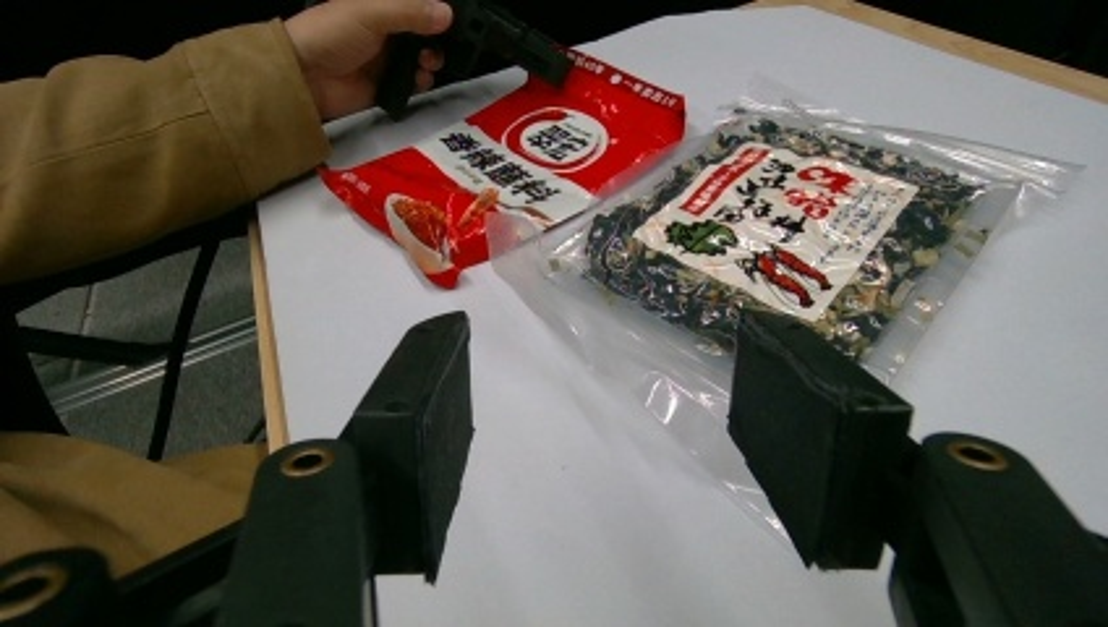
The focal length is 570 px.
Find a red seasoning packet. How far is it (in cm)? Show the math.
Position in the image: (555, 144)
Opposite edges: (381, 230), (669, 92)
Apparent size = √((669 - 381)² + (230 - 92)²) = 319 px
True size ≈ 21.4 cm
Depth = focal length × true size / apparent size = 570 × 21.4 / 319 = 38.2 cm
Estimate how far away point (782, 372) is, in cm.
8.4
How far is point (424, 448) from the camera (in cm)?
7.2
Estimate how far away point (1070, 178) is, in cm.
29.6
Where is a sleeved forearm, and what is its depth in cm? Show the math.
Position in the image: (152, 142)
Opposite edges: (113, 58), (171, 232)
Apparent size = √((171 - 113)² + (232 - 58)²) = 183 px
True size ≈ 11.2 cm
Depth = focal length × true size / apparent size = 570 × 11.2 / 183 = 34.9 cm
